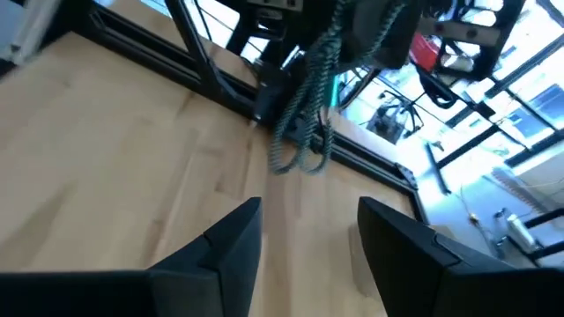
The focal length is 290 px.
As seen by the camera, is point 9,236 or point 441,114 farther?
point 441,114

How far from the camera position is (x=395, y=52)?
0.183 m

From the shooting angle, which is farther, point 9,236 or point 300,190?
point 300,190

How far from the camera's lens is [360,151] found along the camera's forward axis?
65.1 cm

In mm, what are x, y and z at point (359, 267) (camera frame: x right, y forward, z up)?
(113, 448, -171)

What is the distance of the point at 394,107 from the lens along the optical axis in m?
3.129

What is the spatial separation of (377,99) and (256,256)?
325.2cm

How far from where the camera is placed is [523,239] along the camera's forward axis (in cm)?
284.2

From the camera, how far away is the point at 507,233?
2927mm

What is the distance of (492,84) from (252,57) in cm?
446.0

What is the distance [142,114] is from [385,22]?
36.3cm

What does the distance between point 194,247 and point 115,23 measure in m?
0.527

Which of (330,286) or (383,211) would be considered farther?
(330,286)

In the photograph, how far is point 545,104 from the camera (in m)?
3.858

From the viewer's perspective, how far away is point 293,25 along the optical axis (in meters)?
0.218

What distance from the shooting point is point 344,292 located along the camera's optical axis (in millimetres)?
412

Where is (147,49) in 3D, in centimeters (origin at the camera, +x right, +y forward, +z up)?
(-23.2, 47.0, 18.0)
